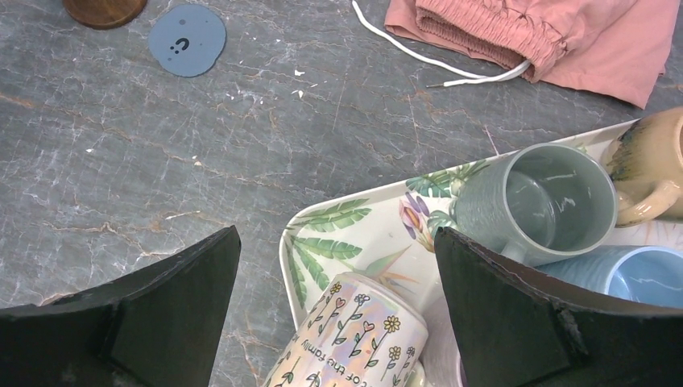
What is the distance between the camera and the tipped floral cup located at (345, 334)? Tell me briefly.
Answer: Approximately 23 cm.
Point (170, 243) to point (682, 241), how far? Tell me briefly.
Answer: approx 51 cm
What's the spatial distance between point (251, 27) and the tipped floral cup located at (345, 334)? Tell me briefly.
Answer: Around 34 cm, point to point.
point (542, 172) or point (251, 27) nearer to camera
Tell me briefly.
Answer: Point (542, 172) is the nearer one.
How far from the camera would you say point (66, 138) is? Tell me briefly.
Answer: Estimated at 35 cm.
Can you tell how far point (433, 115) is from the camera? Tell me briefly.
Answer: Around 37 cm.
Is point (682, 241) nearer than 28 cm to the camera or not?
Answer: no
